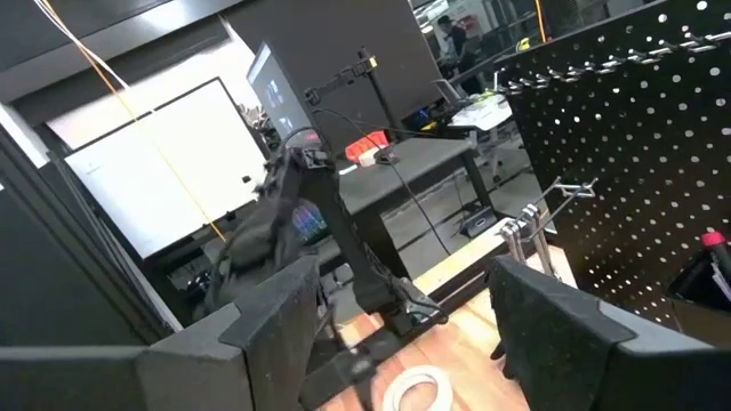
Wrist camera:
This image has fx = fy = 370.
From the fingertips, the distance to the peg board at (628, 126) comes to 34 centimeters.
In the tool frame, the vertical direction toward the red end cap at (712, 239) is down.
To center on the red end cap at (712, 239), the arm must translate right.
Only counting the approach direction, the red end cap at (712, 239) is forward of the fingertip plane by 20 centimeters.
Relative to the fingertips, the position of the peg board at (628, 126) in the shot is higher.
